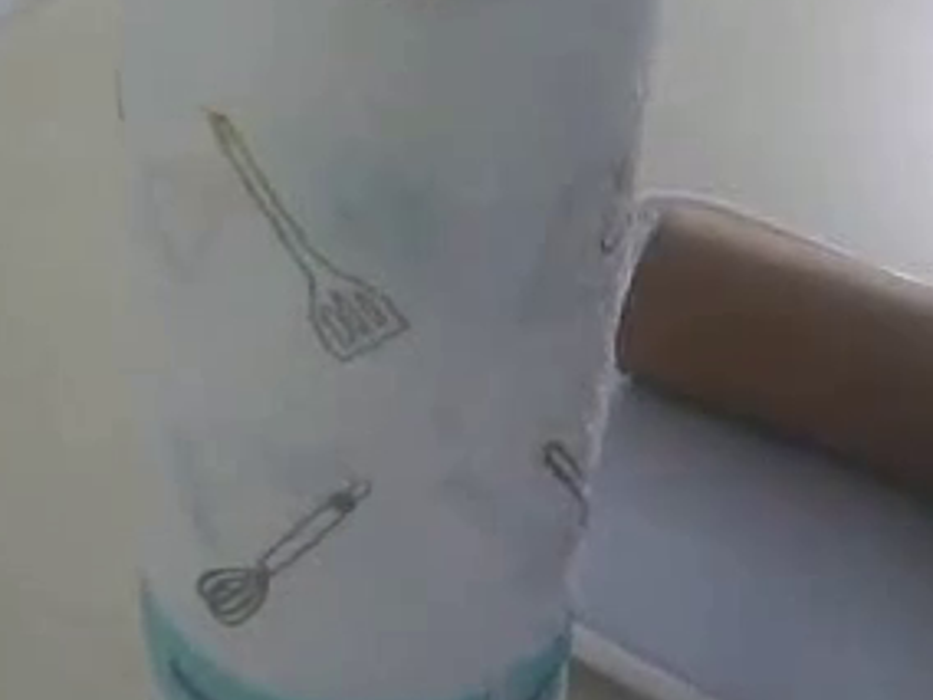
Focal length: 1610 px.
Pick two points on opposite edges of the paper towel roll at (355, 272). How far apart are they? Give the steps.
True size ≈ 7.3 cm
Endpoints: (139, 267), (628, 279)
Apparent size = √((628 − 139)² + (279 − 267)²) = 489 px
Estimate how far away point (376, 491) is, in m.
0.236
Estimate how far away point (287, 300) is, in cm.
22.1
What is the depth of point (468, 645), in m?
0.258
